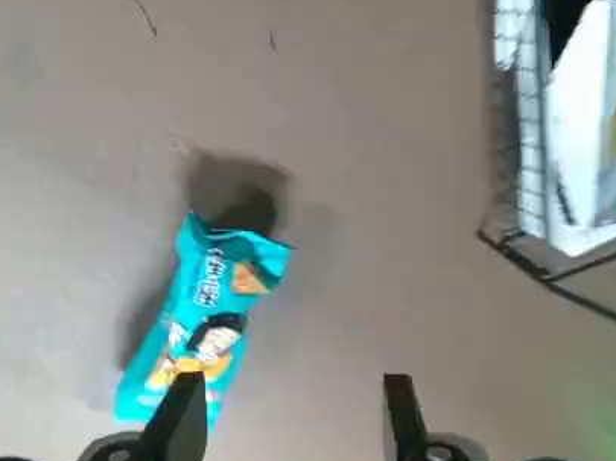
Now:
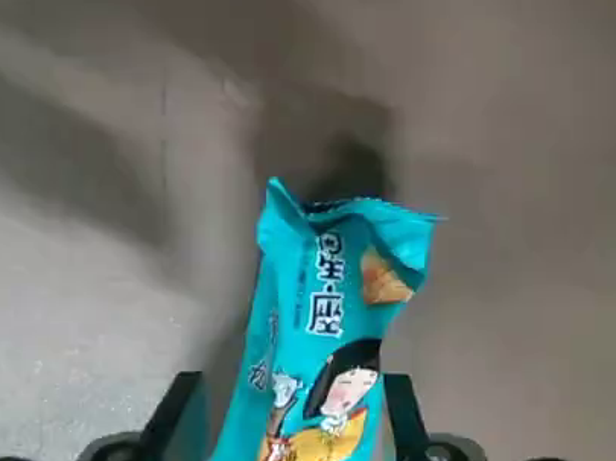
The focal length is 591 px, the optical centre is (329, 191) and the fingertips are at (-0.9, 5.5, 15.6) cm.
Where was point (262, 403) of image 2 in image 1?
[162, 337]
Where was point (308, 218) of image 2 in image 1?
[206, 236]
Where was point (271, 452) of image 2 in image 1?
[163, 365]
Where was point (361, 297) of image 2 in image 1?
[231, 288]
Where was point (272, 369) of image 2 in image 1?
[171, 319]
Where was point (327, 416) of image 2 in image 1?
[201, 351]
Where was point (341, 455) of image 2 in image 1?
[209, 376]
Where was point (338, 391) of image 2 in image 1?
[210, 339]
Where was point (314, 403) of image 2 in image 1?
[192, 342]
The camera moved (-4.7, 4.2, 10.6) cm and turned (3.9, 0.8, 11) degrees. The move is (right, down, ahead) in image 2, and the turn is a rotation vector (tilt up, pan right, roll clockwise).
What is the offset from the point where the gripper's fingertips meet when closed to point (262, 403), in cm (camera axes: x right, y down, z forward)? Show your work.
Match in image 1: (162, 337)
Lens distortion: small
Corrected for the turn = (162, 337) rotated by (-3.9, -0.8, -11) degrees = (185, 412)
Disparity in x = 185 − 262 = -77 px
Pixels from centre = 185 − 329 = -144 px
Depth = (focal length × move right − pixels from centre × move ahead) ÷ disparity = (591 × (-4.7) − (-144) × 10.6) ÷ (-77) = (-2777.7 − (-1526.4)) ÷ (-77) = -1251.3 ÷ (-77) = 16.3 cm
Right of the camera = (x − centre x) × depth ÷ focal length = (262 − 329) × 16.3 ÷ 591 = -1.8 cm
Down from the camera = (y − centre y) × depth ÷ focal length = (403 − 191) × 16.3 ÷ 591 = 5.8 cm
Offset = (right, down, depth) − fingertips = (-1.8, 5.8, 16.3) − (-0.9, 5.5, 15.6) = (-0.9, 0.3, 0.7) cm
Between the fingers? maybe
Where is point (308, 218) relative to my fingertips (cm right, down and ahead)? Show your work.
Match in image 1: (206, 236)
Lens distortion: small
Corrected for the turn = (206, 236) rotated by (-3.9, -0.8, -11) degrees = (211, 300)
Disparity in x = 211 − 308 = -97 px
Pixels from centre = 211 − 329 = -118 px
Depth = (focal length × move right − pixels from centre × move ahead) ÷ disparity = (591 × (-4.7) − (-118) × 10.6) ÷ (-97) = (-2777.7 − (-1250.8)) ÷ (-97) = -1526.9 ÷ (-97) = 15.7 cm
Right of the camera = (x − centre x) × depth ÷ focal length = (308 − 329) × 15.7 ÷ 591 = -0.6 cm
Down from the camera = (y − centre y) × depth ÷ focal length = (218 − 191) × 15.7 ÷ 591 = 0.7 cm
Offset = (right, down, depth) − fingertips = (-0.6, 0.7, 15.7) − (-0.9, 5.5, 15.6) = (0.3, -4.8, 0.1) cm
Between the fingers? no
